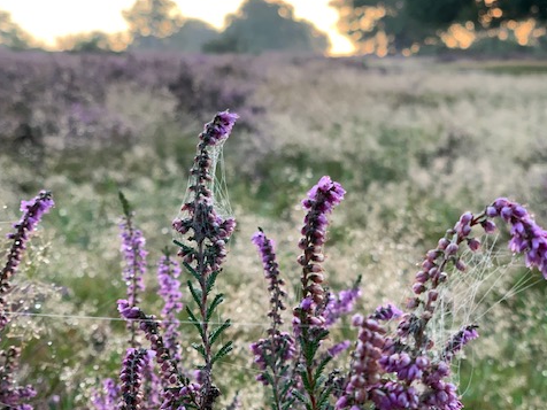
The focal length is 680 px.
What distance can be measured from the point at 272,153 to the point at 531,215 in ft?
25.4

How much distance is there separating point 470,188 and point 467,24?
126ft

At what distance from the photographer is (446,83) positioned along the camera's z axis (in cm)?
1930

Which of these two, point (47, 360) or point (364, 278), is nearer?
point (47, 360)

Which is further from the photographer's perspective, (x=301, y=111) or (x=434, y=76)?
(x=434, y=76)

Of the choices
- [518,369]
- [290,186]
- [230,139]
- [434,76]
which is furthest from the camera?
[434,76]

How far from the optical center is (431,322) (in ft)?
3.40

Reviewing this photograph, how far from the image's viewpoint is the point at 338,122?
1095 centimetres

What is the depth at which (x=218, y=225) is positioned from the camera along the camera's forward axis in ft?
4.17

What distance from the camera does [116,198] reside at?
687 cm

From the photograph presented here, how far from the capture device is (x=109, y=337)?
10.5 feet

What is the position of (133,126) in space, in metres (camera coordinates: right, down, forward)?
(-2.04, -1.15, 10.08)

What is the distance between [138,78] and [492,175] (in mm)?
9599

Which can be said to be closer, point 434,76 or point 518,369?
point 518,369

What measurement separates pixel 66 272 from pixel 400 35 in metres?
76.2

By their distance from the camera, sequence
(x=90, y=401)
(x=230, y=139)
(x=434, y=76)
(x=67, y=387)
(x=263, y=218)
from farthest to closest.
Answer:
(x=434, y=76), (x=230, y=139), (x=263, y=218), (x=67, y=387), (x=90, y=401)

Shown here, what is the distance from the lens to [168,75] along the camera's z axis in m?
15.1

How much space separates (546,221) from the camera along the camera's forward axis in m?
5.63

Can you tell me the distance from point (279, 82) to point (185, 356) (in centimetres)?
1428

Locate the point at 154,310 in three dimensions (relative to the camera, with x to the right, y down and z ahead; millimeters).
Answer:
(-688, 613, 3966)

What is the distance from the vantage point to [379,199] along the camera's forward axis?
6.44m

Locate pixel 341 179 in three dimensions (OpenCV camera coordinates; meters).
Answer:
(0.77, -0.28, 7.59)

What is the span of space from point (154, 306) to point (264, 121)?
692 cm
